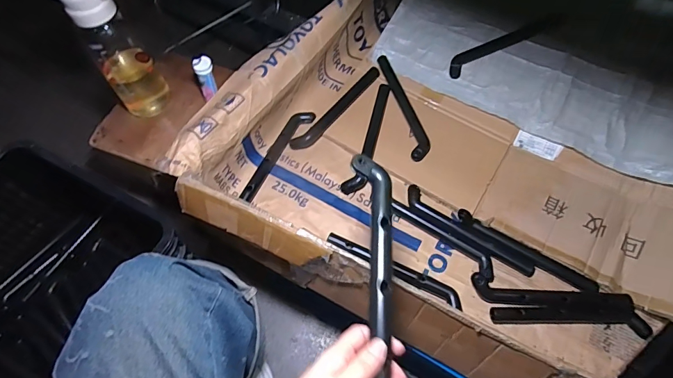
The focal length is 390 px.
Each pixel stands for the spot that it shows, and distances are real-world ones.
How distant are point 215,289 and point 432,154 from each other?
0.477 metres

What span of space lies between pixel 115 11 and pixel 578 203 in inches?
32.98

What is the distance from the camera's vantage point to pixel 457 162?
0.752 m

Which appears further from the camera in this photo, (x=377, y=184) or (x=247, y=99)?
(x=247, y=99)

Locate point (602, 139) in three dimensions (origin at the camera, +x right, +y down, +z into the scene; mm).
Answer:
(482, -90, 713)

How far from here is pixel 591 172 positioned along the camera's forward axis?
2.371ft

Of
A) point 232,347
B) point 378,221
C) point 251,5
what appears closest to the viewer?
point 378,221

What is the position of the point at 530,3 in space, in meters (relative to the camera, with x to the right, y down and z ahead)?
(0.388, -0.370, 0.786)

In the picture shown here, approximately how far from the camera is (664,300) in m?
0.597

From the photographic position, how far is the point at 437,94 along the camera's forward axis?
2.621 ft

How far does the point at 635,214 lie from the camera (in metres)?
0.677

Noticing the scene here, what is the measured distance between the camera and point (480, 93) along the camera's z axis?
782mm

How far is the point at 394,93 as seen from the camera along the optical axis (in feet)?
2.615

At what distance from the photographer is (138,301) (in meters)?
0.405

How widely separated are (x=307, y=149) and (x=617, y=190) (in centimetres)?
56.6

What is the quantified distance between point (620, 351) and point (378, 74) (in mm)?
635

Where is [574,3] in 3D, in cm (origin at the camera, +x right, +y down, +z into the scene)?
(46.8, -36.5, 77.3)

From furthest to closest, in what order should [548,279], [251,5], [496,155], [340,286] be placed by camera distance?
[251,5], [496,155], [548,279], [340,286]

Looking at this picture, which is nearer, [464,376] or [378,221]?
[378,221]

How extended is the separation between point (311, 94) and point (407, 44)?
0.230 meters

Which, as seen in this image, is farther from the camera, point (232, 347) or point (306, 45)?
point (306, 45)

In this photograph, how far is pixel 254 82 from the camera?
0.655 metres

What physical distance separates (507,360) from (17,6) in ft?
4.978
